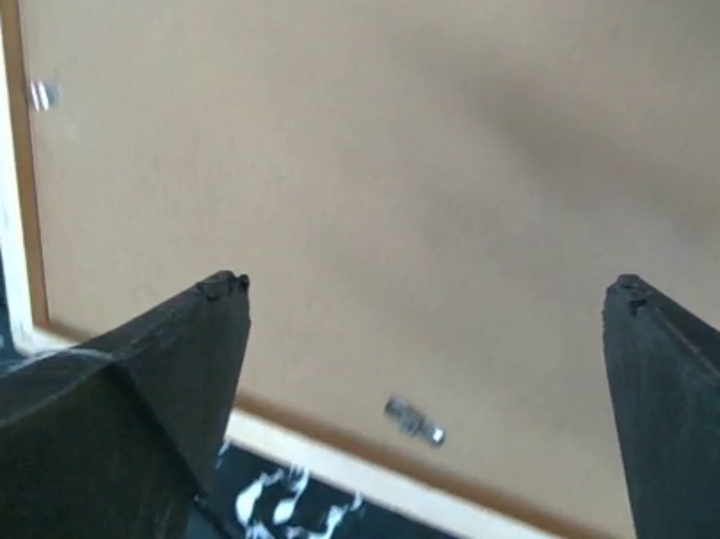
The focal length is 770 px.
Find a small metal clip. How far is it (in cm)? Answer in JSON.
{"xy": [413, 422], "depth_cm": 27.2}
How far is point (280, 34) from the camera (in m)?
0.246
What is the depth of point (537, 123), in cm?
22.3
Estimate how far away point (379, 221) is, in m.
0.252
